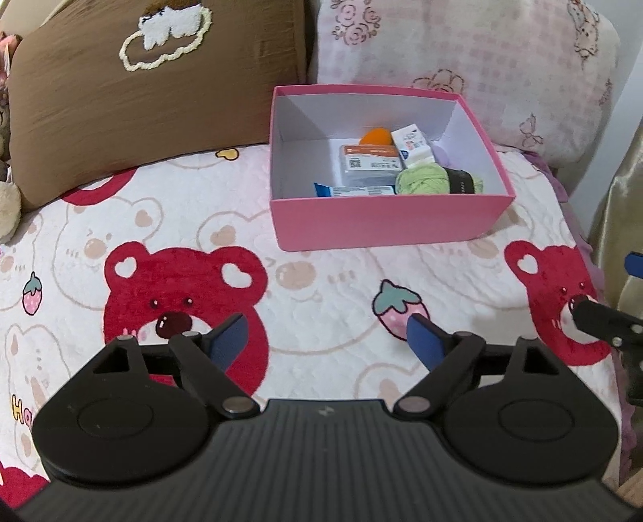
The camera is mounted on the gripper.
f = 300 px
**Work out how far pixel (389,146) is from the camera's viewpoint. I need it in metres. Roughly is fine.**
0.42 metres

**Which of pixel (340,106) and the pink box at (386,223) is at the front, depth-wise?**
the pink box at (386,223)

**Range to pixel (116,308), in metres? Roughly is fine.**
0.32 metres

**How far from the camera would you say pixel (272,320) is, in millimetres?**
334 millimetres

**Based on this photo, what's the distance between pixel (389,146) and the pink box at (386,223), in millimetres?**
157 millimetres

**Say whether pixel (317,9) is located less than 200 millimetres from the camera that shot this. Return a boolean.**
false

